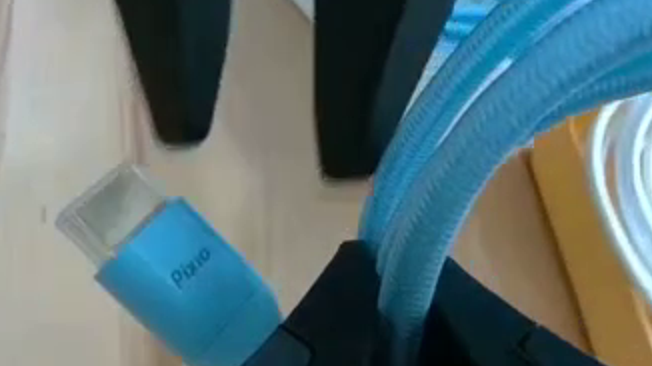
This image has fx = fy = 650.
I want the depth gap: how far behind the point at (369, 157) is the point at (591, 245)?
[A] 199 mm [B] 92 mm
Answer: A
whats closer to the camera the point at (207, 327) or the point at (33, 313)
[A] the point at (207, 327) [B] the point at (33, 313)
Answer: A
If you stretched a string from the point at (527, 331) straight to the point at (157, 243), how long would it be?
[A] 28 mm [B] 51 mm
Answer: B
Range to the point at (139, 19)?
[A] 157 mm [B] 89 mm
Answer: B
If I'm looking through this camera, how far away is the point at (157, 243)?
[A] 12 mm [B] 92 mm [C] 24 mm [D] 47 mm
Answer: B
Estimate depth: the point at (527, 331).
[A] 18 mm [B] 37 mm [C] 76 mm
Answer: C
